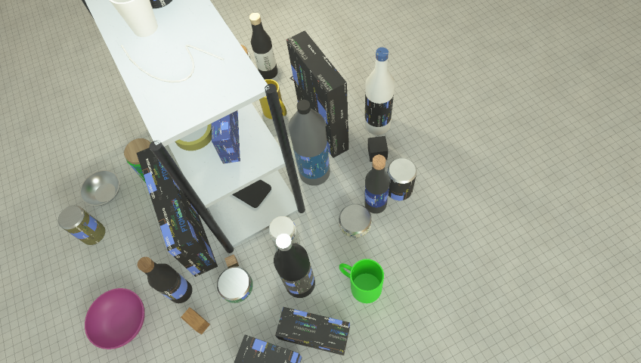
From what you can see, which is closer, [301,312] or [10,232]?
[301,312]

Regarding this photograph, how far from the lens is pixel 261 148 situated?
3.489 feet

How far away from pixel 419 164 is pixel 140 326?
82.7 centimetres

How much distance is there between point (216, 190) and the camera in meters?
1.021

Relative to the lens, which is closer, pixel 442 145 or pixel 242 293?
pixel 242 293

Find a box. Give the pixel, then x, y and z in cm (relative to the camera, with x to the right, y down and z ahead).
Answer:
[176, 218], at (-32.7, 8.3, 107.0)

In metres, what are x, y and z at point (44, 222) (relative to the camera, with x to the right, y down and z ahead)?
(-0.768, 0.115, 1.314)

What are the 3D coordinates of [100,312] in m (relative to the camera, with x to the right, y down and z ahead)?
(-0.545, 0.325, 1.167)

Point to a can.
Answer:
(401, 178)

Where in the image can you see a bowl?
(100, 187)

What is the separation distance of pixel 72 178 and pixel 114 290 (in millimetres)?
408

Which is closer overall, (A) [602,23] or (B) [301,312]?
(B) [301,312]

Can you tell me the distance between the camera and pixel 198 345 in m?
1.131

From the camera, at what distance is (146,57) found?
0.875m

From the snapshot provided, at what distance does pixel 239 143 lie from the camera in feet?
3.512

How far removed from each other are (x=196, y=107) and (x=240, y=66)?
112mm

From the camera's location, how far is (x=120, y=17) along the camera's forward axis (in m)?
0.931

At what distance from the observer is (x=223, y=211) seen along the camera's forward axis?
4.191 feet

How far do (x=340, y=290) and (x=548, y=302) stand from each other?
0.495 meters

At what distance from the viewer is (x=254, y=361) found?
1.037 metres

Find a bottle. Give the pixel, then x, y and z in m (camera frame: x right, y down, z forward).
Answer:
(165,280), at (-0.345, 0.220, 1.053)
